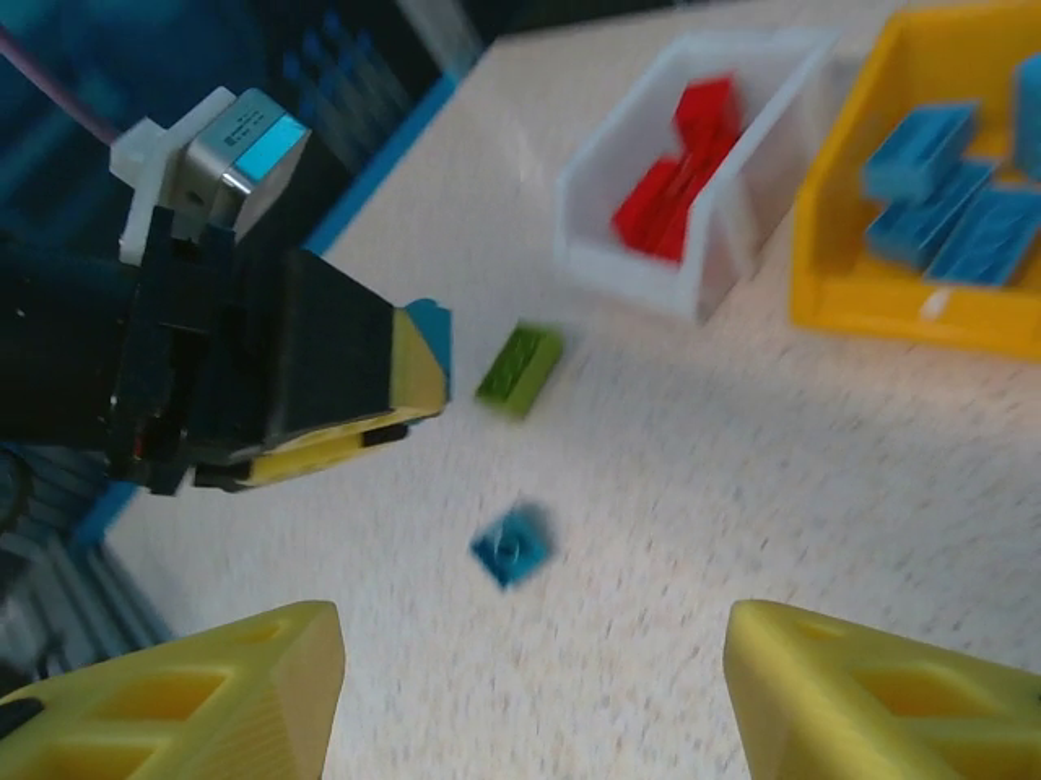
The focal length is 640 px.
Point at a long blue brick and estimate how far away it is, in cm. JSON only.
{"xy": [908, 234], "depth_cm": 32.6}
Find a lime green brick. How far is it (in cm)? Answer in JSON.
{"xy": [514, 381], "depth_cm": 41.7}
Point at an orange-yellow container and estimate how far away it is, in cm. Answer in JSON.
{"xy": [960, 52], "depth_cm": 33.2}
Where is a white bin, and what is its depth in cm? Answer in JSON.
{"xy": [789, 106], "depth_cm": 34.9}
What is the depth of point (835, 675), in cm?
6.7
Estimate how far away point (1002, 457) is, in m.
0.273
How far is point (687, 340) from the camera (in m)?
0.389
